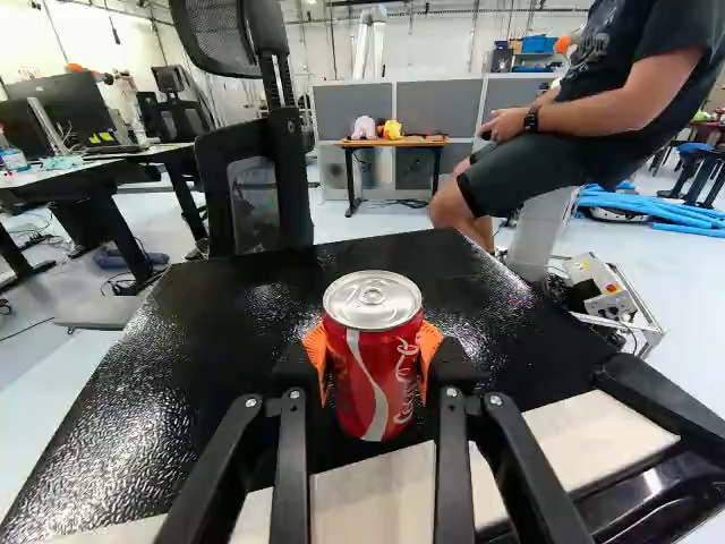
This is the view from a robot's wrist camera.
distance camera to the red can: 15 centimeters
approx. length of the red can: 11 centimeters
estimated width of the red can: 5 centimeters
